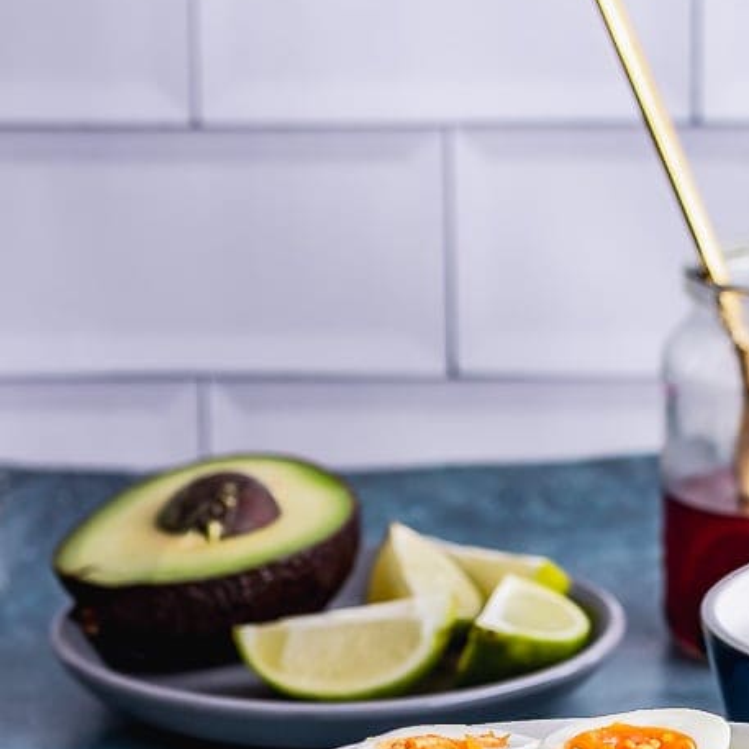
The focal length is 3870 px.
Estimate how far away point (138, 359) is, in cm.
152.6
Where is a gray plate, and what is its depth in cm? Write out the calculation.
Position in the image: (318, 723)
Endpoints: (84, 685), (618, 641)
Size in the image = √((618 - 84)² + (685 - 641)²) = 536 px
Real size ≈ 14.7 cm
Depth = focal length × real size / size in the image = 3870 × 14.7 / 536 = 106.1 cm
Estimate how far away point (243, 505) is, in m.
1.123
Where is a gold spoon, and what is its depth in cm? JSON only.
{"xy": [702, 233], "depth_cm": 113.9}
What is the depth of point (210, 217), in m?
1.507
